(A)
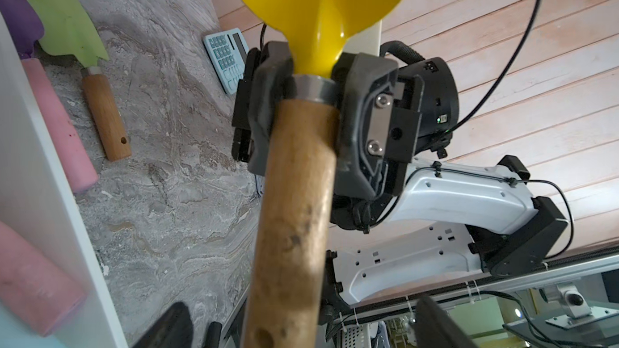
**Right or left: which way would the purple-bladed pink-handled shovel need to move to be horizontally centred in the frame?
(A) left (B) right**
B

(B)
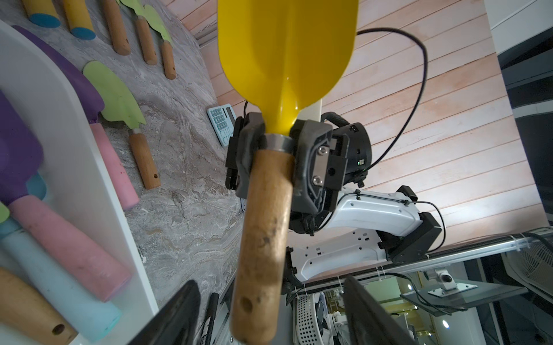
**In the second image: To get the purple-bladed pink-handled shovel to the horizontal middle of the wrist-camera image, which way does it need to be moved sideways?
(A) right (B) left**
A

